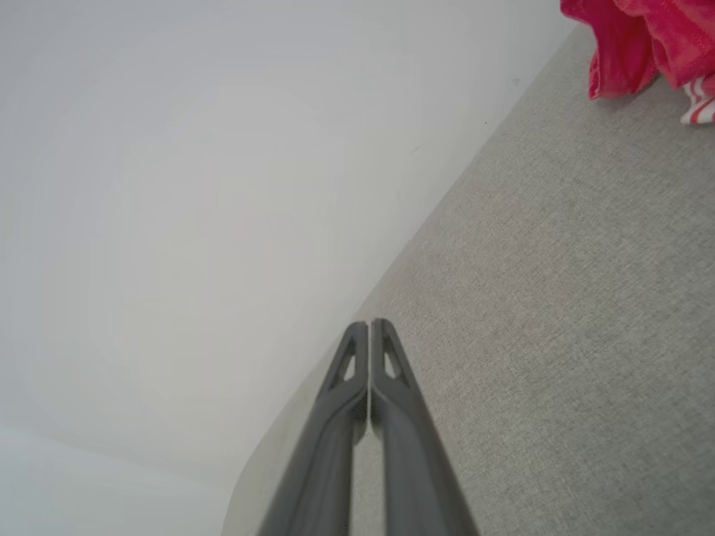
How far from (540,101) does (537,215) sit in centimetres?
13.5

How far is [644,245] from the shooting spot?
17.1cm

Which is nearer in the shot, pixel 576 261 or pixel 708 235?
pixel 708 235

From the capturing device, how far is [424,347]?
283 millimetres

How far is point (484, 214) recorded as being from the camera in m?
0.30

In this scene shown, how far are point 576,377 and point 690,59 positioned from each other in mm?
148

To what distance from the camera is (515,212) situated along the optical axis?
0.27 metres

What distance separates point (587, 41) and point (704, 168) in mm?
203

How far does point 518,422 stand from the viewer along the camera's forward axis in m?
0.19

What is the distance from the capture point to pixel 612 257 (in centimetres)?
18.2

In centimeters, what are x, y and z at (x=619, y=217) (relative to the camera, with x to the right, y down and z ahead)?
(13.6, -2.6, 18.9)

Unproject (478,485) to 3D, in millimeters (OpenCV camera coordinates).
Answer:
(64, 116, 194)

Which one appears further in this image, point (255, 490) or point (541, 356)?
point (255, 490)

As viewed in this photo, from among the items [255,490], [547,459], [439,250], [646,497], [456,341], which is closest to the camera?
[646,497]

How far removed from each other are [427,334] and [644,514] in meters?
0.17

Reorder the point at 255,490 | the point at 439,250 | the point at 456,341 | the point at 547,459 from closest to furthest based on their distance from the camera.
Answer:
the point at 547,459 → the point at 456,341 → the point at 439,250 → the point at 255,490

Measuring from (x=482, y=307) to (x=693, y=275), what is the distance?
4.60 inches

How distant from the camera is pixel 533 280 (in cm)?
22.0

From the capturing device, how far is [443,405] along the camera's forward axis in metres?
0.24

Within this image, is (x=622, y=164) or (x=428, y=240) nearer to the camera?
(x=622, y=164)

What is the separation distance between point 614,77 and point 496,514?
9.85 inches

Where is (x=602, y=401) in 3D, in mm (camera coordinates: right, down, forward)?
(107, 59, 159)

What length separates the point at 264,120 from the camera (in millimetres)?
450
